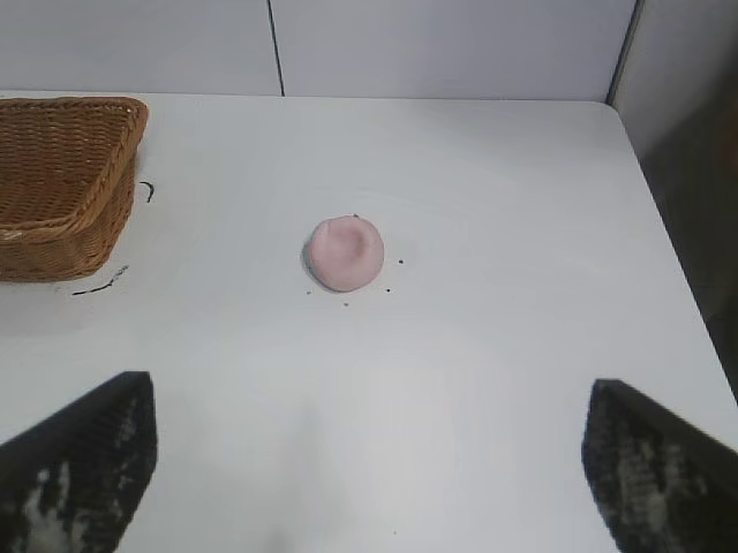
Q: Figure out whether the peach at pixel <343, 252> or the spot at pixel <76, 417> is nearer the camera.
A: the spot at pixel <76, 417>
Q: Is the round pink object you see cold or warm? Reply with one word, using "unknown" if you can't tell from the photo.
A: Unknown
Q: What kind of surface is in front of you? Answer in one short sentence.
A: It is a smooth, flat white surface with a few small dark marks.
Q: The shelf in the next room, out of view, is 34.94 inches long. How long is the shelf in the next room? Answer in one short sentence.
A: The shelf in the next room is 34.94 inches long.
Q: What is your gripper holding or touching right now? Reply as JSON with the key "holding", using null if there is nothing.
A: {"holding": null}
